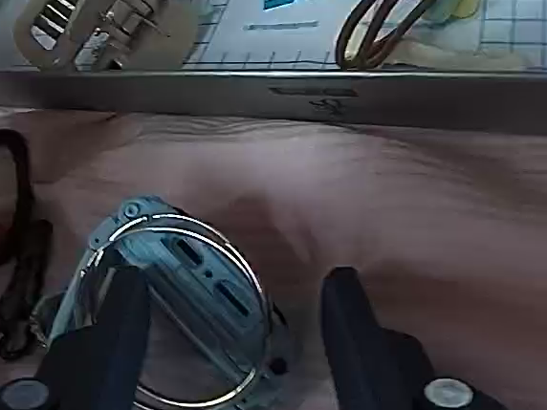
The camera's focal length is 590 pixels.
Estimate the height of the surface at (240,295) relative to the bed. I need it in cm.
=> 1.5 centimeters
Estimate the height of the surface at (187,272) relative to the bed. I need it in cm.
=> 2.1 centimeters
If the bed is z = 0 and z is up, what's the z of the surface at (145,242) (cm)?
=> 2.7 centimeters
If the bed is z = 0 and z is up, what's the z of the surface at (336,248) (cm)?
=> 0.0 centimeters
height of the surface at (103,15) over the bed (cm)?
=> 2.9 centimeters
